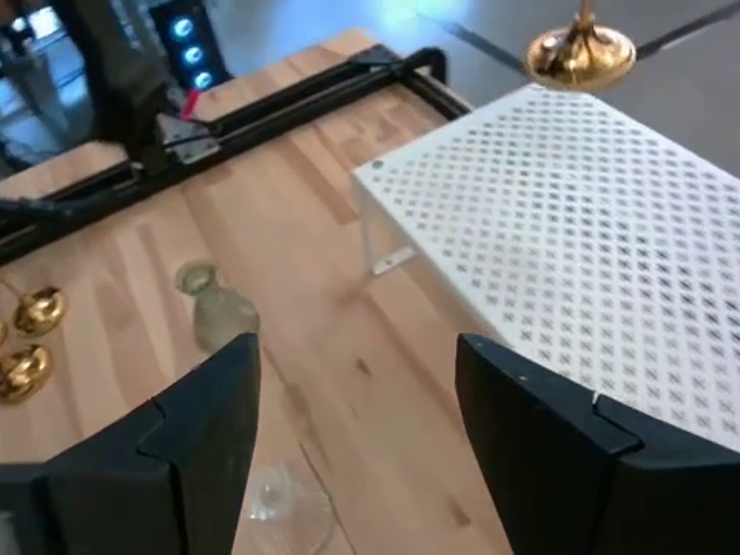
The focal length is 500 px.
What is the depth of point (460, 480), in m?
0.390
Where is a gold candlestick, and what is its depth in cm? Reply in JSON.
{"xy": [581, 54], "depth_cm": 31.3}
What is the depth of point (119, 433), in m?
0.064
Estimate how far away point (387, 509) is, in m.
0.387
